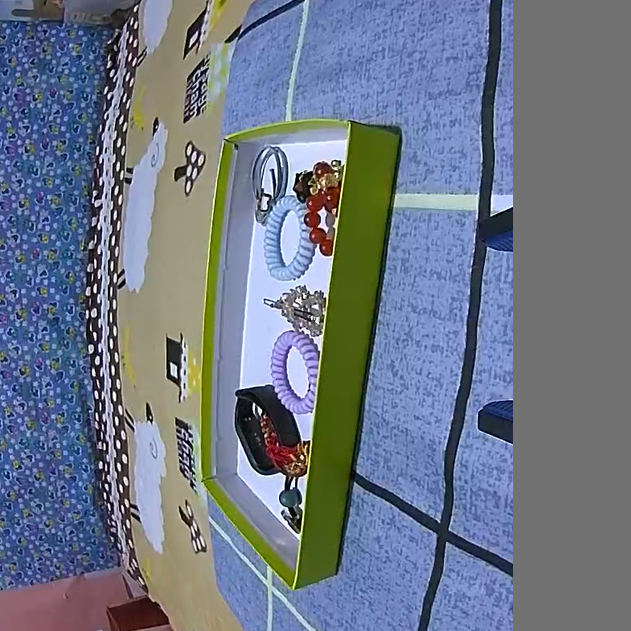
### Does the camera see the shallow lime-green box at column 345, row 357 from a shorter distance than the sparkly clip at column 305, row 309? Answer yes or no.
Yes

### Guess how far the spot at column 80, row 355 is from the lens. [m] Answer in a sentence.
From the viewpoint of this photo, the spot at column 80, row 355 is 1.389 m away.

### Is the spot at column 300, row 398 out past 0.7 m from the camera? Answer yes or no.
No

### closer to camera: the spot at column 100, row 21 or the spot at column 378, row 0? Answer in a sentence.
Between the spot at column 378, row 0 and the spot at column 100, row 21, the nearer to the camera turns out to be the spot at column 378, row 0.

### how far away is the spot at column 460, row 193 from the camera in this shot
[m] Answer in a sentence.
From the lens, the spot at column 460, row 193 is about 0.200 m away.

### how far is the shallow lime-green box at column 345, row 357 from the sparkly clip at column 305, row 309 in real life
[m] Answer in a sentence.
A string stretched from the sparkly clip at column 305, row 309 to the shallow lime-green box at column 345, row 357 would measure 0.061 m.

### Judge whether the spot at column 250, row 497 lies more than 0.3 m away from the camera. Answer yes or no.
Yes

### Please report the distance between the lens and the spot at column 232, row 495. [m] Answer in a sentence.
Looking through the camera, the spot at column 232, row 495 is about 0.389 m away.

